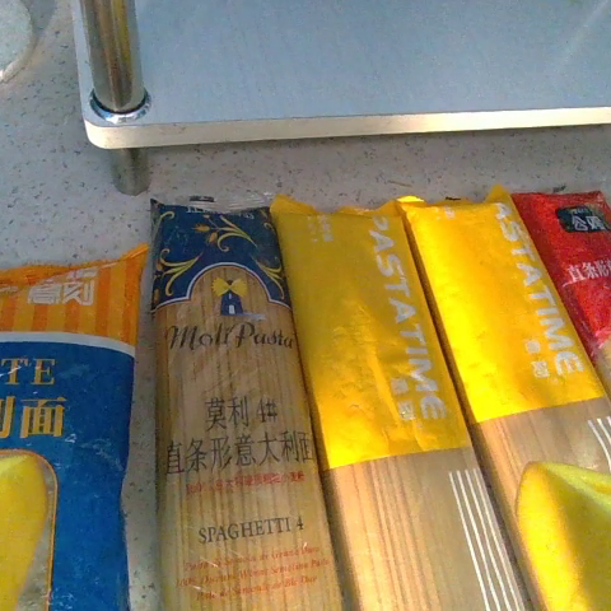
[request] Would a leftward sideways sweep of the gripper, in the camera's view, be the direction that could clip the post @ (113, 56)?
[reply] Yes
[request] A card covers exactly one half of the image, left or right. Which half must it be if the post @ (113, 56) is showing?
[reply] Right
